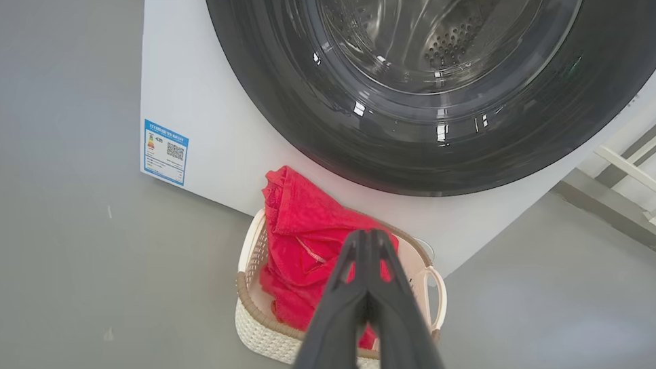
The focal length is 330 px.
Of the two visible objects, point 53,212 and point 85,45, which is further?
point 85,45

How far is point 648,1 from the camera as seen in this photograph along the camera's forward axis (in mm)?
282

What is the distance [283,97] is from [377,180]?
17.0cm

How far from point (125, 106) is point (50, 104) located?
4.26 inches

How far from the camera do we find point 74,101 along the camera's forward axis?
0.610m

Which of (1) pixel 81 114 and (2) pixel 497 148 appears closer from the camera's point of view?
(2) pixel 497 148

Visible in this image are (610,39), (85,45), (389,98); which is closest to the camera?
(610,39)

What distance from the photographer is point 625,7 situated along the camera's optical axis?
0.298 meters

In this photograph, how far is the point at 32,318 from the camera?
0.396 m

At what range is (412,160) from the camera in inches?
17.67

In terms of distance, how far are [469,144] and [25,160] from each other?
2.079 ft

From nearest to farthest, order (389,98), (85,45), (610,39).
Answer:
(610,39)
(389,98)
(85,45)

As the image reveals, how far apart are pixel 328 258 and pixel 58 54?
0.629 meters

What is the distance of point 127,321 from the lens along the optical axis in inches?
17.24

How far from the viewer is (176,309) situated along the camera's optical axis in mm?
473

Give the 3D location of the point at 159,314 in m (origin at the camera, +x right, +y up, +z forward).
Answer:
(-0.229, -0.178, 0.460)

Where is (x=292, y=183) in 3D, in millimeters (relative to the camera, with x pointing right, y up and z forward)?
(-52, 1, 509)

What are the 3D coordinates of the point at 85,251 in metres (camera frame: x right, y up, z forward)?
(-0.329, -0.092, 0.471)

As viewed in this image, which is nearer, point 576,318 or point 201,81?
point 201,81

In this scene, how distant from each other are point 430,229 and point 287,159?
263mm

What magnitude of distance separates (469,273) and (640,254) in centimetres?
122.9

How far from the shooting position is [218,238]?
22.54 inches

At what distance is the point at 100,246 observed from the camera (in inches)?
19.01
